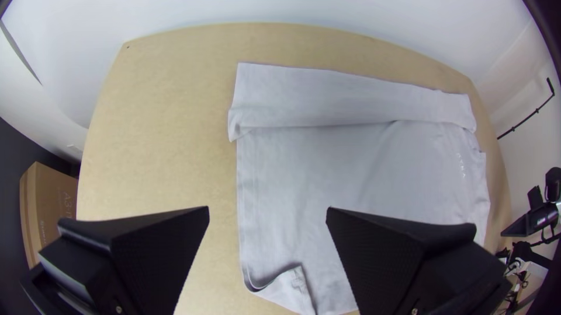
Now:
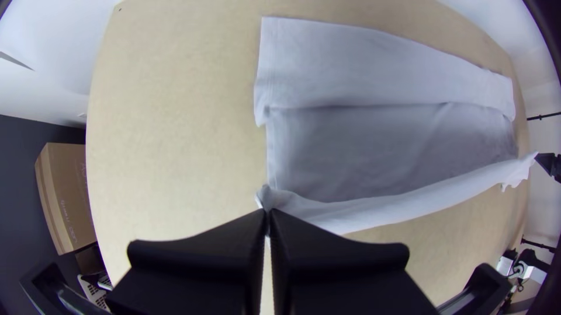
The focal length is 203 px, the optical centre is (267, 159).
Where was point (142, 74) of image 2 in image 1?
[142, 100]
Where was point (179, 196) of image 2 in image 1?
[161, 199]
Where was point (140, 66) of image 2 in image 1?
[141, 94]
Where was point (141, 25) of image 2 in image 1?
[144, 63]
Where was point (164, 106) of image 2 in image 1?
[157, 126]
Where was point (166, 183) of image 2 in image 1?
[150, 187]
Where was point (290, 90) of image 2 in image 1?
[257, 116]
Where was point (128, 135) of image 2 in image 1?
[124, 147]
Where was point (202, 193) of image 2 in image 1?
[181, 196]
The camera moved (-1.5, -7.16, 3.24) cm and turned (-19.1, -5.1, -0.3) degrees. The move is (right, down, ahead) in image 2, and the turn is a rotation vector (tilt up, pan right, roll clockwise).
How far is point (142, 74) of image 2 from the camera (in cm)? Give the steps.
Match in image 1: (142, 100)
Lens distortion: too large to triangulate
Depth ≈ 21.2 cm
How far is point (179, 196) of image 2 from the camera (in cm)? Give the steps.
Match in image 1: (161, 199)
Lens distortion: too large to triangulate
Depth ≈ 21.0 cm
